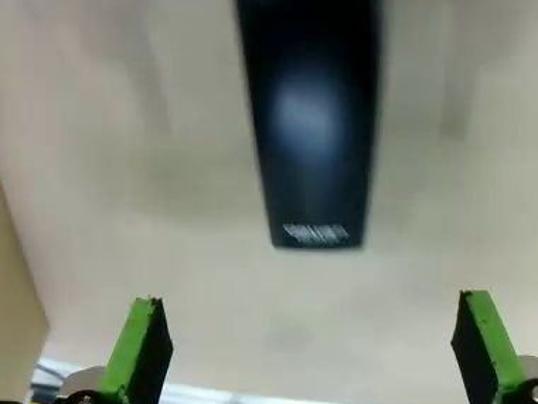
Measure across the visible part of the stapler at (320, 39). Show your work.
Actual span ≈ 2.6 cm
Edges: (239, 39), (380, 39)
Span in pixels = 380 − 239 = 141 px
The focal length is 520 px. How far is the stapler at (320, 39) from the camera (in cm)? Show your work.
Depth = focal length × actual span / span in pixels = 520 × 2.6 / 141 = 9.6 cm
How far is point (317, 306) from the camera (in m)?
0.216
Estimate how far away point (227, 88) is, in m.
0.152
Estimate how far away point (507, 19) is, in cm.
13.1
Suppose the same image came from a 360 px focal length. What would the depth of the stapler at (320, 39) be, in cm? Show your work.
Depth = focal length × actual span / span in pixels = 360 × 2.6 / 141 = 6.6 cm
